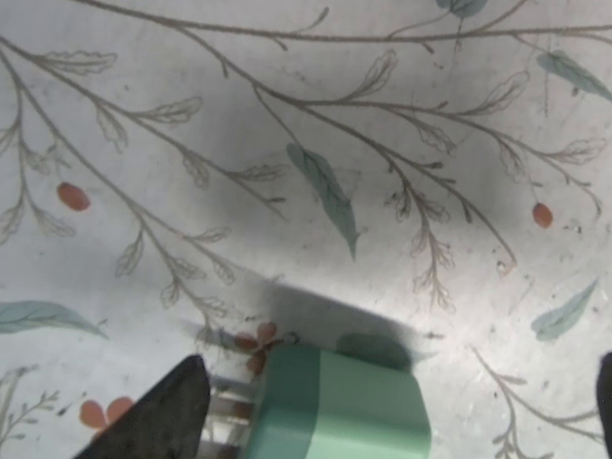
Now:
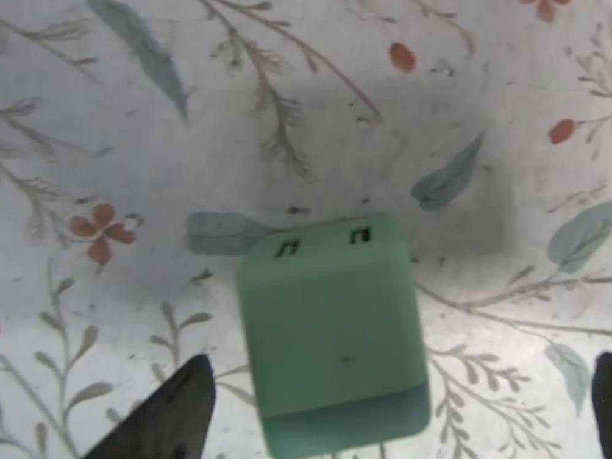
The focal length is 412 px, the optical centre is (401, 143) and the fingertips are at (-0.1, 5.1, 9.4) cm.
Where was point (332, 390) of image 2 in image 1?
out of view
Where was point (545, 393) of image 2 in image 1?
out of view
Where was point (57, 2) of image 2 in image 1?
[260, 148]
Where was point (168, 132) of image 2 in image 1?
[336, 264]
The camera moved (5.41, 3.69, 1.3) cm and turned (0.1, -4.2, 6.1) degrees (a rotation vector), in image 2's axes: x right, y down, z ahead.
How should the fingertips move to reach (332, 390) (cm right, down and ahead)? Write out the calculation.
In image 1: out of view, so can't triangulate
Depth by eye ≈ 9.3 cm
Right of the camera ≈ -1.6 cm
Down from the camera ≈ 5.2 cm
From the fingertips = (right, down, depth) - fingertips = (-1.6, 5.2, 9.3) - (-0.1, 5.1, 9.4) = (-1.5, 0.1, -0.1) cm
Would the fingertips close on that exact spot? yes
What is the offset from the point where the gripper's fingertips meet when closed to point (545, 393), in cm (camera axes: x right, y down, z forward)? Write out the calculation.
In image 1: out of view, so can't triangulate
Depth by eye ≈ 13.1 cm
Right of the camera ≈ 4.6 cm
Down from the camera ≈ 7.4 cm
From the fingertips = (right, down, depth) - fingertips = (4.6, 7.4, 13.1) - (-0.1, 5.1, 9.4) = (4.7, 2.3, 3.7) cm
Would the fingertips close on that exact spot? no
